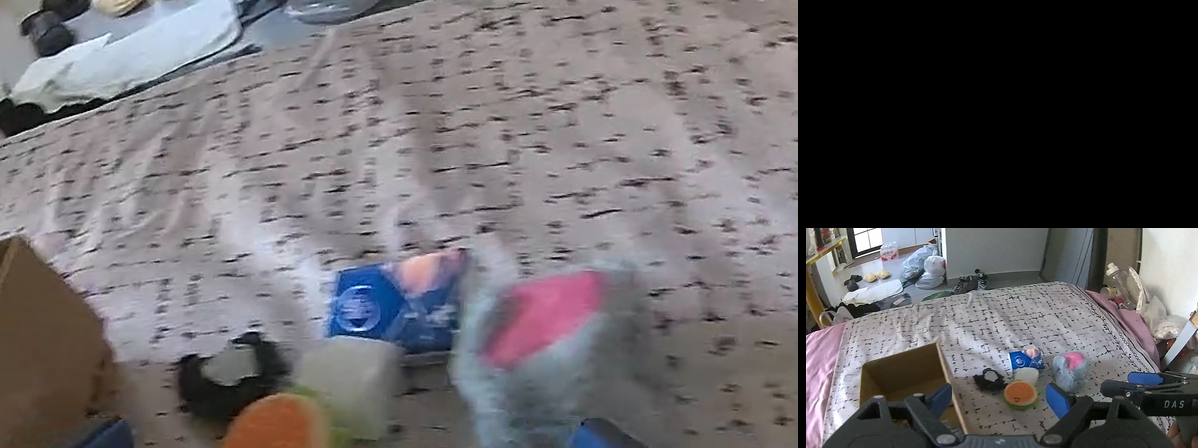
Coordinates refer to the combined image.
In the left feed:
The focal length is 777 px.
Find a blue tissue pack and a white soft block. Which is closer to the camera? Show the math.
Blue tissue pack: pixel (396, 298), depth ≈ 36.5 cm
White soft block: pixel (355, 383), depth ≈ 32.5 cm
Comparison: 32.5 < 36.5
Closer: white soft block
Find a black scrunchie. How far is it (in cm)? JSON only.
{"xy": [228, 370], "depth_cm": 37.9}
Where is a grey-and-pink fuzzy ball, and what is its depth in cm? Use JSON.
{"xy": [545, 358], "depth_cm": 26.4}
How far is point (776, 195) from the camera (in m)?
0.353
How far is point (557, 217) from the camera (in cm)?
40.7
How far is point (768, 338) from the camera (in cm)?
30.8
